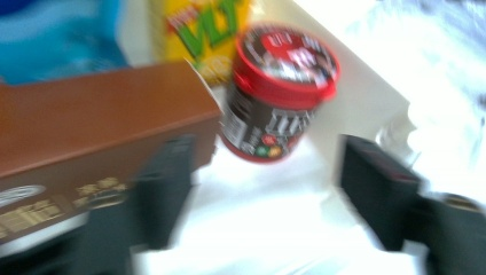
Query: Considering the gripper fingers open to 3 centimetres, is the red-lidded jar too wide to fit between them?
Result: Yes.
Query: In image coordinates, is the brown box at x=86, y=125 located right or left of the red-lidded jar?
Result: Left.
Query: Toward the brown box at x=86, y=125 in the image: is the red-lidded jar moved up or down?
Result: Down.
